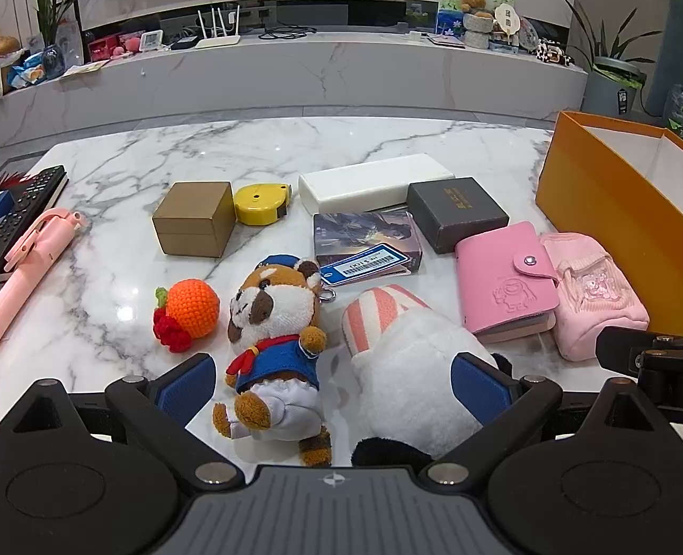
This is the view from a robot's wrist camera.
Distance, the remote at (23, 217) to the raccoon plush at (277, 328)? Measure in centimeters. A rough figure will do. Write numbers in words.
Thirty-seven centimetres.

Distance, the pink selfie stick at (28, 270) to the yellow tape measure at (261, 203)? Measure in centimeters. A rough figure will do. Write numbers in words.
Twenty-five centimetres.

Distance, the marble table at (280, 148) to the brown cube box at (195, 219)? Measure in centimeters. A rough figure will do. Write numbers in words.
Twenty-three centimetres.

